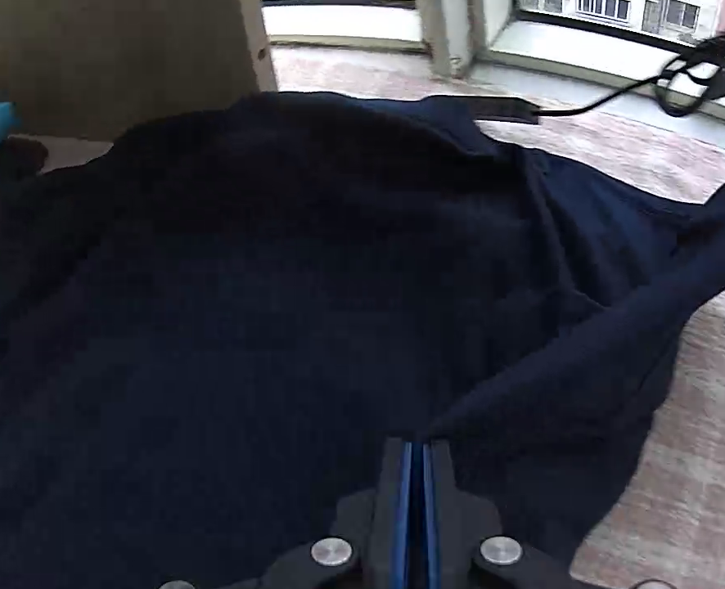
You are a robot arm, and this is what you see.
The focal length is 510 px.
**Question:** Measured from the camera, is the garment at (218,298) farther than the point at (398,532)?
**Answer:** yes

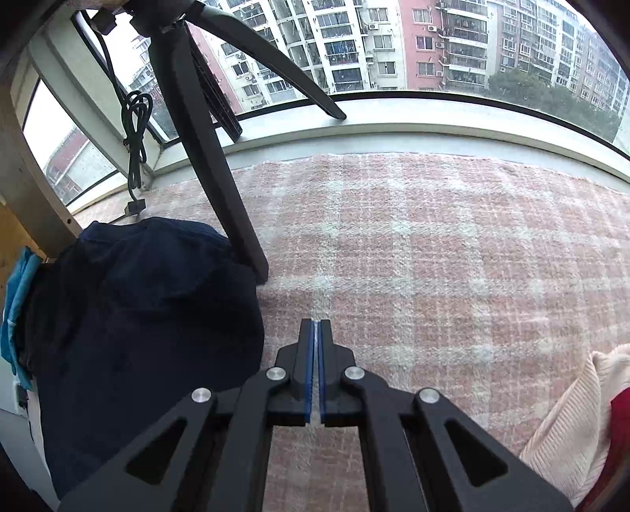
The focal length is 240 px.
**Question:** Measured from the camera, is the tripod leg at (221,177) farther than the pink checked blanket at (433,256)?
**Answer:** no

